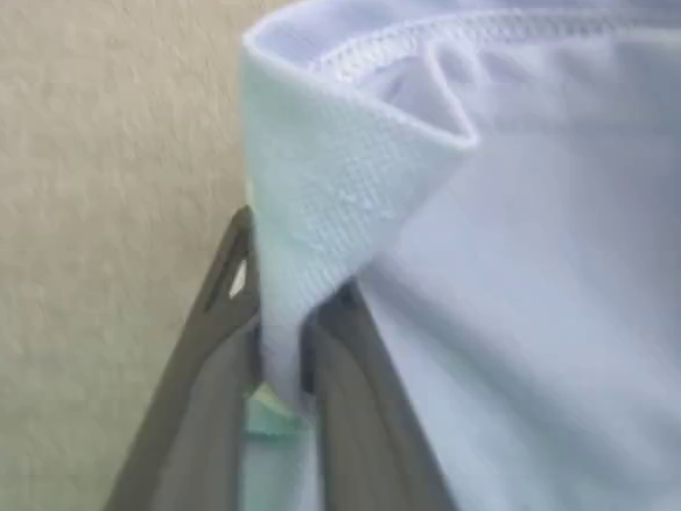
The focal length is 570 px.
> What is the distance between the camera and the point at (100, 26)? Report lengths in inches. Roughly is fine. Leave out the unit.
7
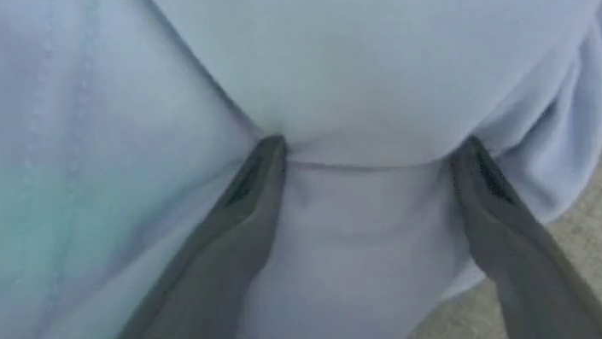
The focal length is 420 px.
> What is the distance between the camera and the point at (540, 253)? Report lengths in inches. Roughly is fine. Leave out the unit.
3
